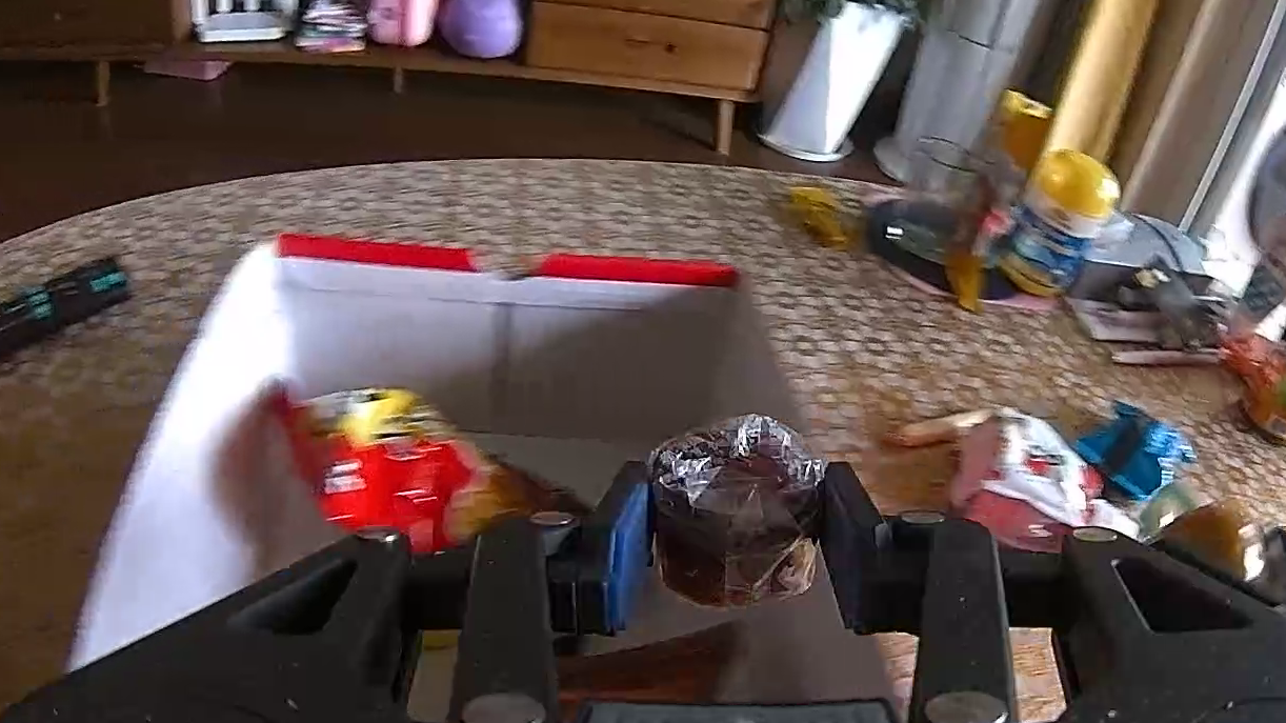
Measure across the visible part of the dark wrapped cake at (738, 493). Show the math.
Physical size ≈ 3.5 cm
Endpoints: (733, 418), (746, 605)
Apparent size = √((746 - 733)² + (605 - 418)²) = 187 px
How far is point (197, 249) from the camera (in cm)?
42.0
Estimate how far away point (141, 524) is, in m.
0.17
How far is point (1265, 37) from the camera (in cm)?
130.8
